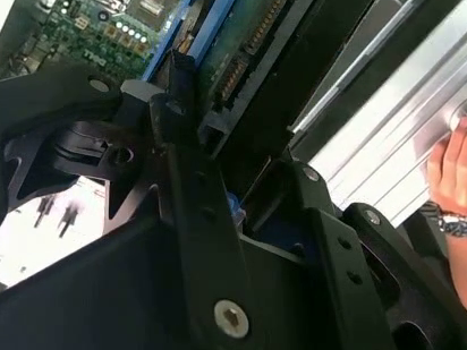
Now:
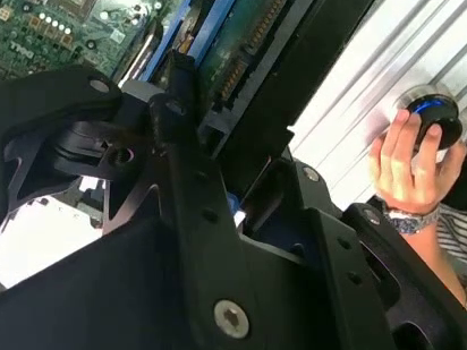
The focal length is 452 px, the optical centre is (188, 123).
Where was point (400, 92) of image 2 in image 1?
[461, 99]
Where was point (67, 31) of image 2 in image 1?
[143, 39]
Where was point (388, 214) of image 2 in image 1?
[442, 219]
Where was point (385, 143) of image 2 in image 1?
[449, 149]
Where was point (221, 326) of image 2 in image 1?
on the gripper
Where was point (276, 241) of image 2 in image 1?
on the gripper
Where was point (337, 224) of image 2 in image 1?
on the gripper
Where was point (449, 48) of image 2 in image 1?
out of view
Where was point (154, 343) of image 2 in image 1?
on the gripper
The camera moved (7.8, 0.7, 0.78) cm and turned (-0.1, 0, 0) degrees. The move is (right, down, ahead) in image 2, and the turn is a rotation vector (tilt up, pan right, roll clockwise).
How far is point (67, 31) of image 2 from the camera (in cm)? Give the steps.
In image 1: (143, 39)
Lens distortion: small
Without the rotation = (143, 39) rotated by (0.1, 0, 0) degrees = (143, 38)
Parallax in x = 143 - 67 = 76 px
Pixels from centre = 143 - 188 = -45 px
Depth = (focal length * move right - pixels from centre * move ahead) / parallax = (452 * 7.8 - (-45) * 0.78) / 76 = (3525.6 - (-35.1)) / 76 = 3560.7 / 76 = 46.9 cm
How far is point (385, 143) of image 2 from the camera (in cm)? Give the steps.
In image 1: (449, 149)
Lens distortion: small
Without the rotation = (449, 149) rotated by (0.1, 0, 0) degrees = (449, 148)
Parallax in x = 449 - 385 = 64 px
Pixels from centre = 449 - 188 = 261 px
Depth = (focal length * move right - pixels from centre * move ahead) / parallax = (452 * 7.8 - 261 * 0.78) / 64 = (3525.6 - 203.58) / 64 = 3322.02 / 64 = 51.9 cm
